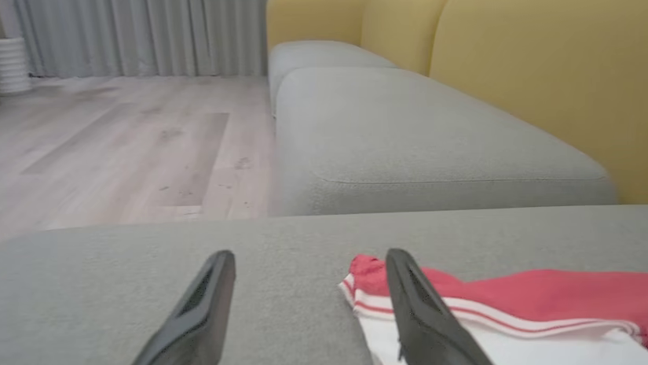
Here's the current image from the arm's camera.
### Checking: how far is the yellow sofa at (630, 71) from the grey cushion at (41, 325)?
approximately 0.920 meters

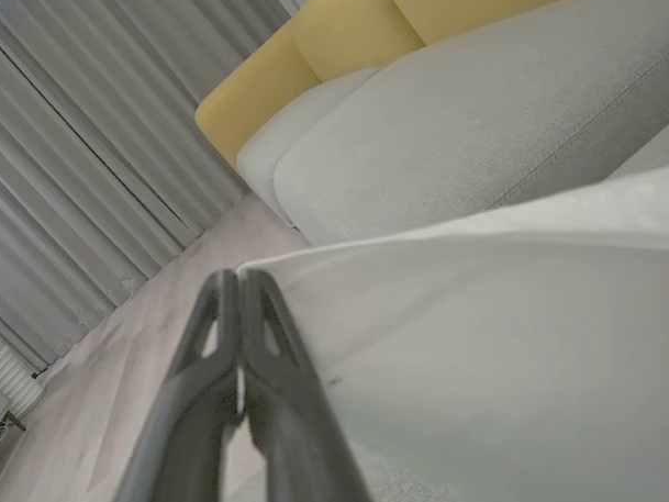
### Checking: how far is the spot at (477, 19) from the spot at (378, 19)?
approximately 0.478 meters

